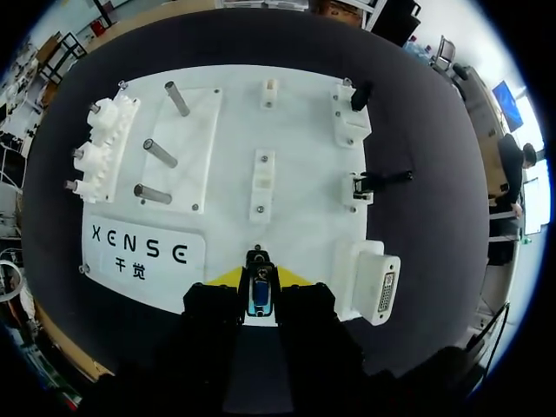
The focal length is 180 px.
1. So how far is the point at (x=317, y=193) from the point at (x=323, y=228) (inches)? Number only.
1.2
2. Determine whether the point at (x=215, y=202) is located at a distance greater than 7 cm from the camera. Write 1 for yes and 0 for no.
1
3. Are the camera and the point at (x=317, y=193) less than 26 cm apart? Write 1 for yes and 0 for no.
1
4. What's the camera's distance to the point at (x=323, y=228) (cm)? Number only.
14.4
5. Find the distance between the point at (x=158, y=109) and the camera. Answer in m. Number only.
0.147
